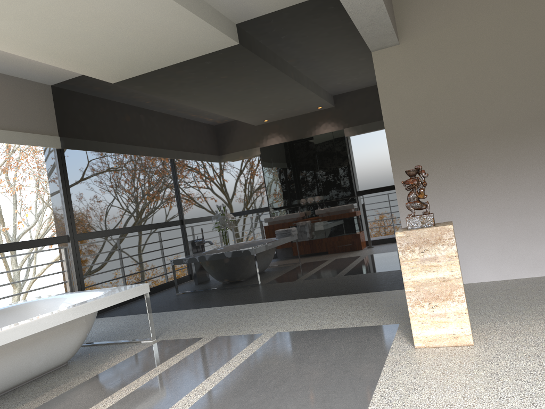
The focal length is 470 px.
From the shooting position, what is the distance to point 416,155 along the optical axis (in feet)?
14.6

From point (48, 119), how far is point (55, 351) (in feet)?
11.1

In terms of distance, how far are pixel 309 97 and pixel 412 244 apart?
96.8 inches

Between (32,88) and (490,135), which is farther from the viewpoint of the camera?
(32,88)

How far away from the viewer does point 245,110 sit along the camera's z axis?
5070mm

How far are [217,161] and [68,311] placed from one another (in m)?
2.40

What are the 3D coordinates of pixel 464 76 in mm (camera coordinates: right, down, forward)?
(1749, -1121, 4290)

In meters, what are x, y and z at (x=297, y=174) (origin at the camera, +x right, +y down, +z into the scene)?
(0.26, -0.26, 4.88)

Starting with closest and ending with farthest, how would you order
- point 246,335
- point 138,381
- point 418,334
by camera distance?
point 418,334
point 138,381
point 246,335

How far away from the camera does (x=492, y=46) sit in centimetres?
420

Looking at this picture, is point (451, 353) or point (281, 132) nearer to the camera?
point (451, 353)

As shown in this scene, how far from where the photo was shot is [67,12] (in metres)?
3.78

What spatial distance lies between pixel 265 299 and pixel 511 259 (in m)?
2.42

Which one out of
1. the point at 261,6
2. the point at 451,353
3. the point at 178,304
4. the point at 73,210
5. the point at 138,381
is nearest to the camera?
the point at 451,353

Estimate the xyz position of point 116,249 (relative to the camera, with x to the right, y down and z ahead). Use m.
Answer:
(-1.89, 0.60, 5.73)

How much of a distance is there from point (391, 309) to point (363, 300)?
1.76 ft

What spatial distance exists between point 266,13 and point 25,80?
303cm

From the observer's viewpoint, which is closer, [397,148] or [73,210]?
[397,148]

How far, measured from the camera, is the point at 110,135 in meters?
5.71

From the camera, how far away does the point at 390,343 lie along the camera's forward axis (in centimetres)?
298

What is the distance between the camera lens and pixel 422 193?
287 cm

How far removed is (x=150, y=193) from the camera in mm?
5530

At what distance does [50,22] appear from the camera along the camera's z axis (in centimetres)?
390
